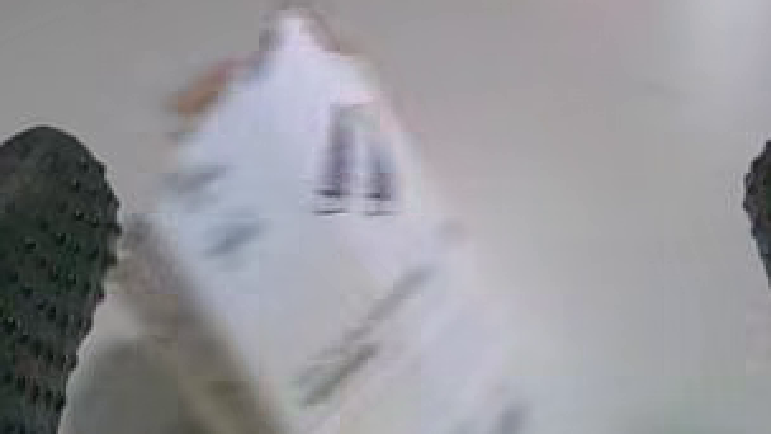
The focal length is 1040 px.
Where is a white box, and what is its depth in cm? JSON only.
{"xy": [298, 282], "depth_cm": 24.7}
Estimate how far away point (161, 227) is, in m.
0.24
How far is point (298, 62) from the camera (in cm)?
27.1
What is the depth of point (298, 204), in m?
0.25
